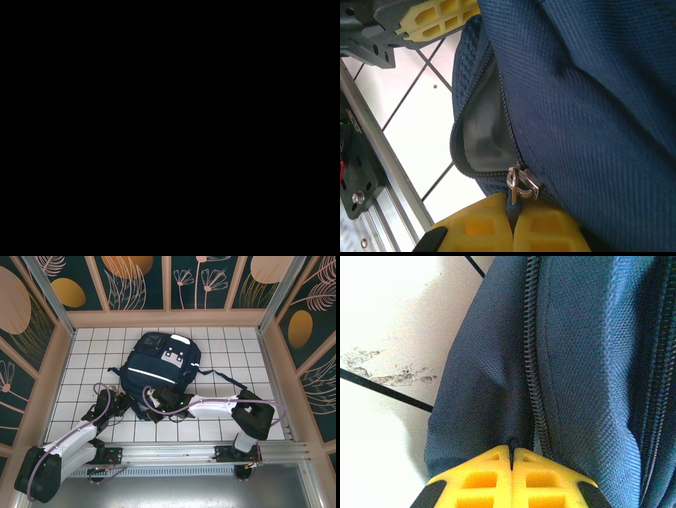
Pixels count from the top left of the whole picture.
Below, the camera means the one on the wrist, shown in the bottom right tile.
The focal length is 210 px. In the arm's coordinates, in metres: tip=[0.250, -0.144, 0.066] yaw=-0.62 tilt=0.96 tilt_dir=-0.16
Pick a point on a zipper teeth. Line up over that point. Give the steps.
Zipper teeth: pixel (533, 388)
Spot straight below the gripper: (484, 449)
Gap right in the image ≈ 0.005 m
Gap up in the image ≈ 0.032 m
Image right, in the arm's axes = (cos(yaw), sin(yaw)) = (cos(-0.62), sin(-0.62)) = (0.814, -0.581)
Image up, in the arm's axes = (-sin(yaw), cos(yaw)) = (0.581, 0.814)
Move = gap right · image right + gap up · image up = 0.005 · (0.814, -0.581) + 0.032 · (0.581, 0.814) = (0.023, 0.023) m
Target = tip + move = (0.250, -0.144) + (0.023, 0.023) = (0.273, -0.121) m
Length of the move = √(0.023² + 0.023²) = 0.033 m
Lined up before the move (within 0.02 m)? 0.033 ≥ 0.02, so no
